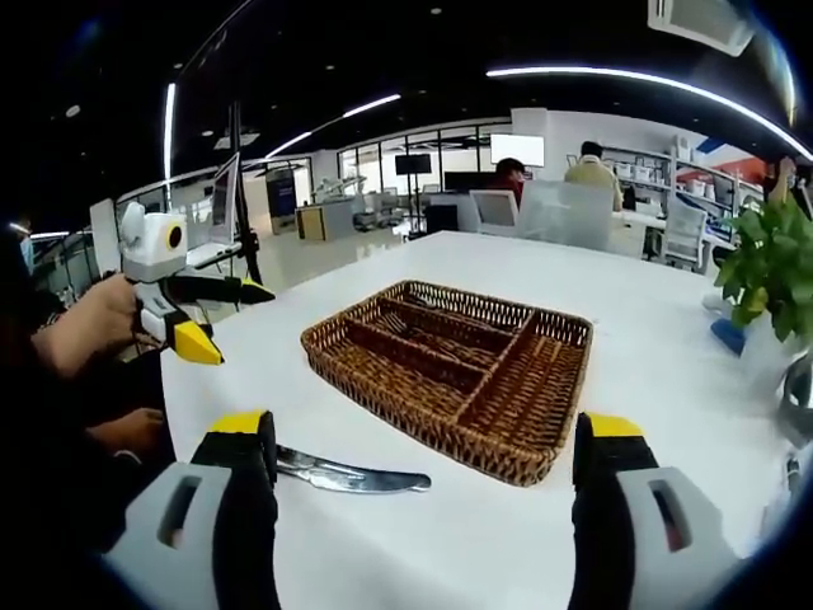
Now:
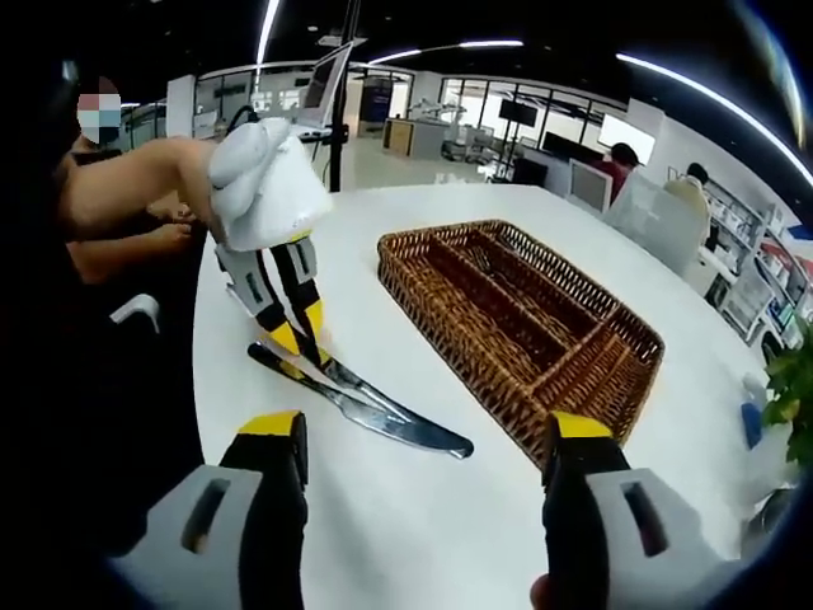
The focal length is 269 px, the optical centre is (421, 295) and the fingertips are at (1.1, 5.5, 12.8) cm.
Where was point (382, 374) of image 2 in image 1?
[333, 448]
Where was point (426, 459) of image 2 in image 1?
[391, 501]
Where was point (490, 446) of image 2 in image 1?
[445, 475]
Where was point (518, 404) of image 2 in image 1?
[449, 434]
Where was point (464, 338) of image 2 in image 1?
[387, 397]
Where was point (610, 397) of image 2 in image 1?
[553, 393]
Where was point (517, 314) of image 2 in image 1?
[432, 360]
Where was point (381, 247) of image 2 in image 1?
[304, 342]
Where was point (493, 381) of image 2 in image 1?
[423, 423]
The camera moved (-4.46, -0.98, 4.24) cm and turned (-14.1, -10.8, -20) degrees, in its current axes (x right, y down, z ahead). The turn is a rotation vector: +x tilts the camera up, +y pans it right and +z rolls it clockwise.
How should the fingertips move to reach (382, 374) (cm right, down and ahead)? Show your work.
Match in image 1: (333, 448)
Lens distortion: too large to triangulate
Estimated depth ≈ 24.0 cm
Right of the camera ≈ -3.6 cm
Down from the camera ≈ 7.3 cm
Offset = (right, down, depth) − fingertips = (-3.6, 7.3, 24.0) − (1.1, 5.5, 12.8) = (-4.7, 1.8, 11.2) cm
Is that point where the fingertips would close? no
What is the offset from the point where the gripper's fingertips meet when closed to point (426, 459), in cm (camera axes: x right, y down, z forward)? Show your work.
Match in image 1: (391, 501)
Lens distortion: too large to triangulate
Estimated depth ≈ 18.0 cm
Right of the camera ≈ 0.4 cm
Down from the camera ≈ 12.7 cm
Offset = (right, down, depth) − fingertips = (0.4, 12.7, 18.0) − (1.1, 5.5, 12.8) = (-0.7, 7.2, 5.2) cm
Is that point where the fingertips would close? no
